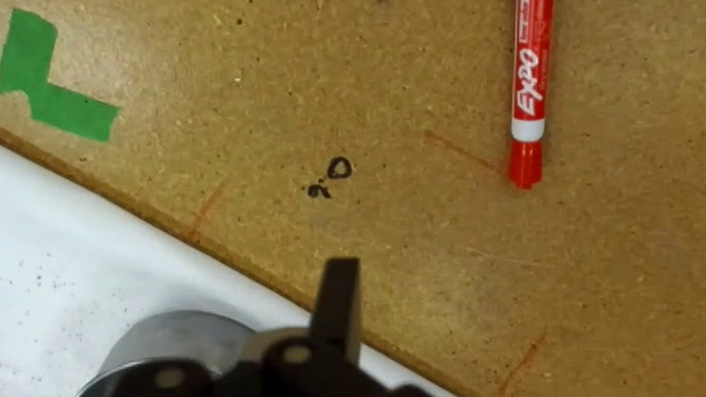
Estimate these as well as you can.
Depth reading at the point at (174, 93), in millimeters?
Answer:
Its depth is about 377 mm.
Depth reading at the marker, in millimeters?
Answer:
It's about 347 mm away.
